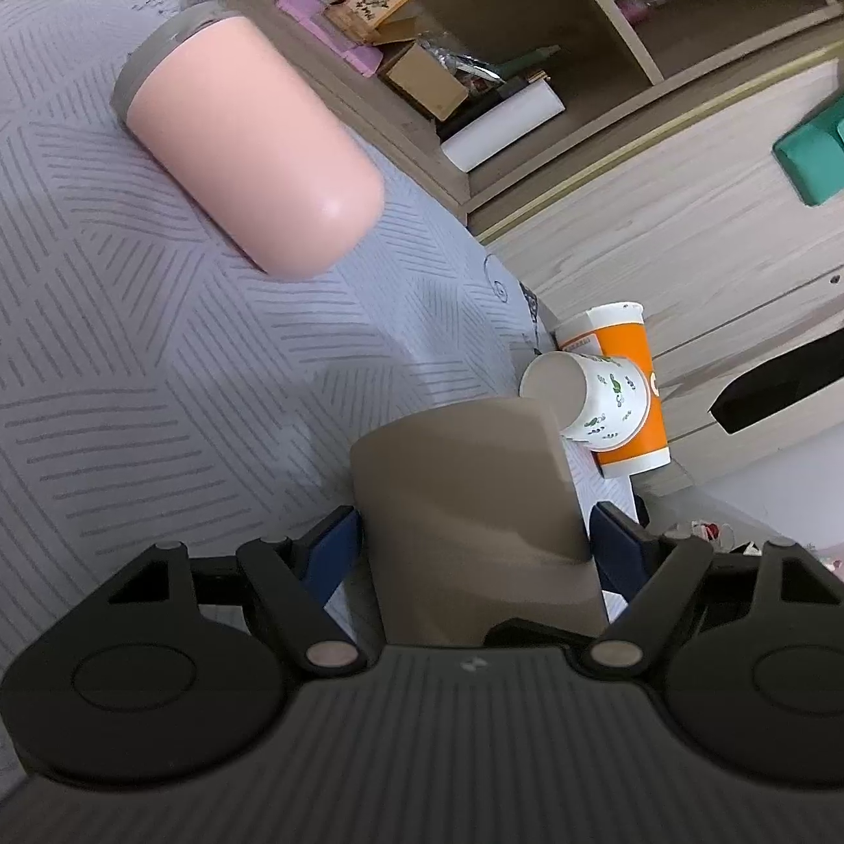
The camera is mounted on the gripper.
Carrying the taupe cup at x=465, y=494 to the orange cup at x=656, y=435 means a horizontal move to the right in the frame.
For it to be horizontally centred in the picture, the wooden cabinet at x=725, y=228 would have to travel to the left.
If the robot picked up the wooden cabinet at x=725, y=228, it would carry it to the pink tumbler by moving it to the left in the frame.
Pushing the wooden cabinet at x=725, y=228 to the taupe cup at x=465, y=494 moves it, in depth from the camera, closer
Vertical direction in the photo, the wooden cabinet at x=725, y=228 to the taupe cup at x=465, y=494: down.
Measured against the white leaf-print paper cup at x=595, y=397, the taupe cup at x=465, y=494 falls to the left in the image.
